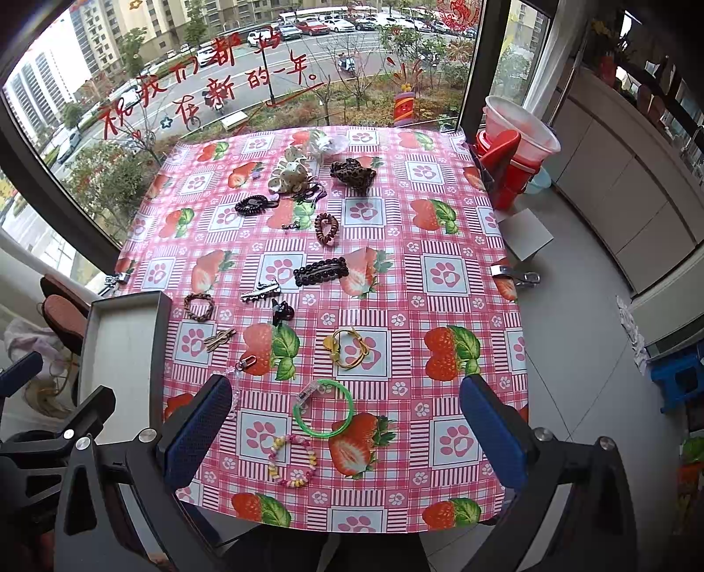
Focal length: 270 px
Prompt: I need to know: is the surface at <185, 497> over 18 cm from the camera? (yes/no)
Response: yes

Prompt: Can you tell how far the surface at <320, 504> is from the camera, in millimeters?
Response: around 273 mm

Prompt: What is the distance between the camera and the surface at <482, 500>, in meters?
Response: around 0.26 m

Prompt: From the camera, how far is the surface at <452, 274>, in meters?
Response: around 0.40 m

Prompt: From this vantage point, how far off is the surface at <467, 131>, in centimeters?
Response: around 114 cm

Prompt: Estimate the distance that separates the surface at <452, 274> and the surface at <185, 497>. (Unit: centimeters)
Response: around 54 cm

